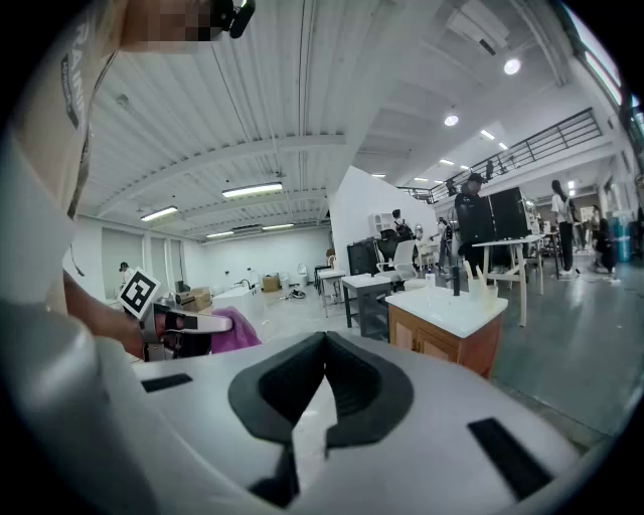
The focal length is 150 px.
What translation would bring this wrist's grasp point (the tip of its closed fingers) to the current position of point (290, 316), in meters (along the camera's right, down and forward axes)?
(-0.747, 1.175, 2.931)

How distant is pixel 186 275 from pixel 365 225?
6.735 m

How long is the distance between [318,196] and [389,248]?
7.728 ft

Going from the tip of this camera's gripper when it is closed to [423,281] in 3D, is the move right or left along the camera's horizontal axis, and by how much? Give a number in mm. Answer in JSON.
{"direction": "right", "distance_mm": 1078}

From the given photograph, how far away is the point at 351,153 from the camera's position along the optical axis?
2092 mm

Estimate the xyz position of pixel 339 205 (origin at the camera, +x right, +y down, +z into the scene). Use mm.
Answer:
(335, -1305, 3657)

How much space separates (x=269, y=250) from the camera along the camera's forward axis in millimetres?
5523

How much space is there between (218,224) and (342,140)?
4.925 m

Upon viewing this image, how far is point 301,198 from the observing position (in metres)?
3.780

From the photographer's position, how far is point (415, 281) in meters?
1.560

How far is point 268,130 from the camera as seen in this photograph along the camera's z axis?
1629mm

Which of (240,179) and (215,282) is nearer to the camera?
(240,179)

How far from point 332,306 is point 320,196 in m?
2.782

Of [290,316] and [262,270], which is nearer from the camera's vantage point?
[290,316]

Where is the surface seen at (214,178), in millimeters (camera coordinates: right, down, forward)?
(-2142, -1534, 2344)

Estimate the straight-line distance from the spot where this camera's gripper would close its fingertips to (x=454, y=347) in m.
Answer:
0.704

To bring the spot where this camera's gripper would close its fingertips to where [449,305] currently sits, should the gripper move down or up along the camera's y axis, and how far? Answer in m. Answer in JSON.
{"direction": "down", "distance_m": 0.194}

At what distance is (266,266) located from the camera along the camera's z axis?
5483 mm

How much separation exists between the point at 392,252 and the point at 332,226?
1597mm

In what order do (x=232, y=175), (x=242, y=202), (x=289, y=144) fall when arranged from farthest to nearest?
(x=242, y=202), (x=232, y=175), (x=289, y=144)

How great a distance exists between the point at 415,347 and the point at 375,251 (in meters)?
2.491

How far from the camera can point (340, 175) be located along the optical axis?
2.798 meters

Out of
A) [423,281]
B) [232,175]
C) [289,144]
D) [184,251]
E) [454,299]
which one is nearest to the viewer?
[454,299]

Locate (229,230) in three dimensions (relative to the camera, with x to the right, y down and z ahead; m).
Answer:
(-3.529, -1.001, 4.993)

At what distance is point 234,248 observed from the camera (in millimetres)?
5215

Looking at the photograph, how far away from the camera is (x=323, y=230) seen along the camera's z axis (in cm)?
599.2

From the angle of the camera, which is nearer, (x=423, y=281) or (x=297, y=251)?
(x=423, y=281)
